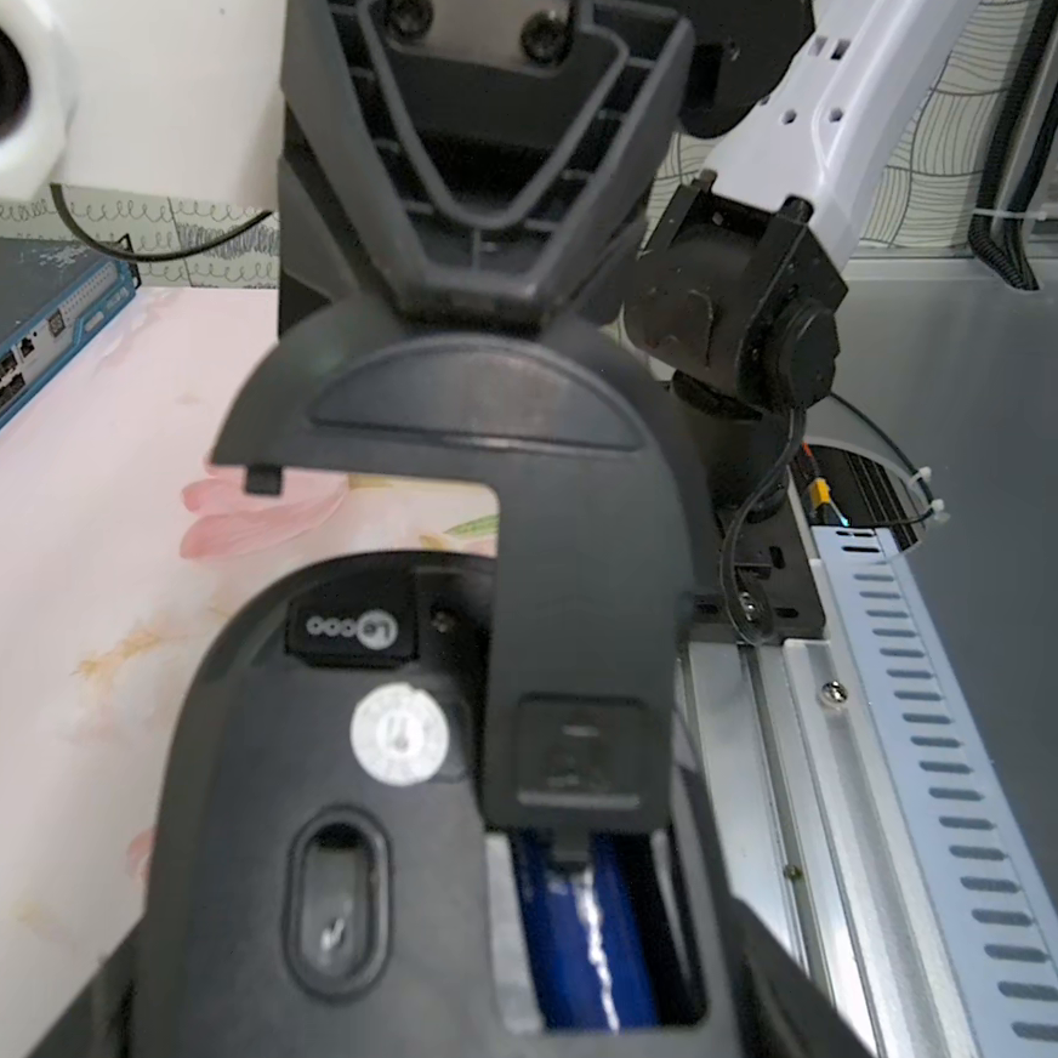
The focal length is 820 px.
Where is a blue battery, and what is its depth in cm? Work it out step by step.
Position in the image: (585, 950)
Endpoints: (526, 943), (635, 919)
Size in pixels = sqrt((635 - 526)^2 + (943 - 919)^2) = 112 px
Actual size ≈ 1.0 cm
Depth = focal length * actual size / size in pixels = 820 * 1.0 / 112 = 7.3 cm
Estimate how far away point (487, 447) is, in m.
0.081
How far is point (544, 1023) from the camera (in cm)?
6.8
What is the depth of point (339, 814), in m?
0.074
